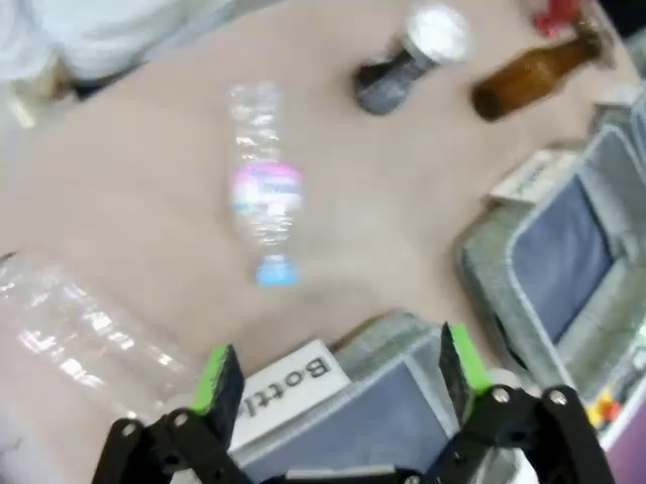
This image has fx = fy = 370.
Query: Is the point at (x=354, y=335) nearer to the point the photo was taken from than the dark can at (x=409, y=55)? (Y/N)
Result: N
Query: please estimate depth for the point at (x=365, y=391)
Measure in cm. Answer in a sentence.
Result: Along the camera's viewing axis, the point at (x=365, y=391) is 33.8 cm out.
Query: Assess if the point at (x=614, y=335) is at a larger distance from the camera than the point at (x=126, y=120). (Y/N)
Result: Y
